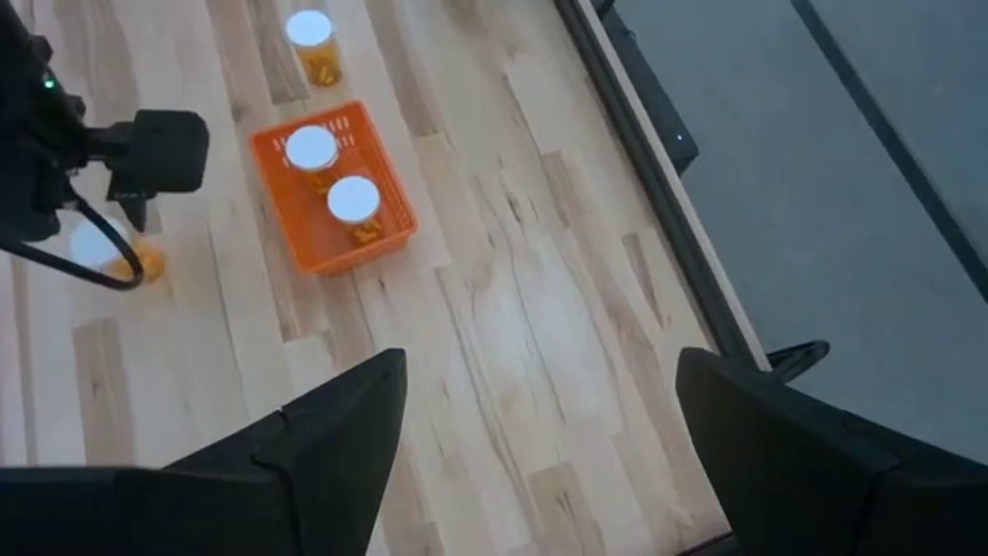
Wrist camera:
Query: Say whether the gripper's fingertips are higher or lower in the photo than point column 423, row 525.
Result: Higher
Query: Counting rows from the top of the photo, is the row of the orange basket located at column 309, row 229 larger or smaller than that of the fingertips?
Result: Smaller
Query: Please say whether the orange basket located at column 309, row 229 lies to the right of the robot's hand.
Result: No
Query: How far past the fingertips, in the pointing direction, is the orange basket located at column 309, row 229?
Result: 39.3 cm
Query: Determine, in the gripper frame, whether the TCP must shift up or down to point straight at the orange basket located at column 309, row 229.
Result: Down
